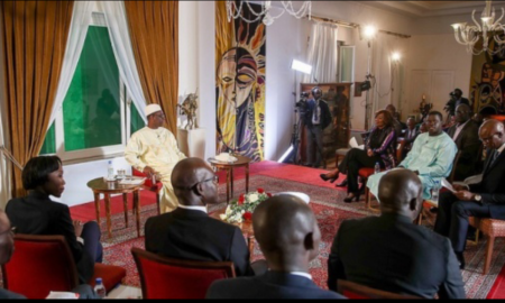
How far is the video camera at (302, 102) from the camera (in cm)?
858.6
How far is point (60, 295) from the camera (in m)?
1.868
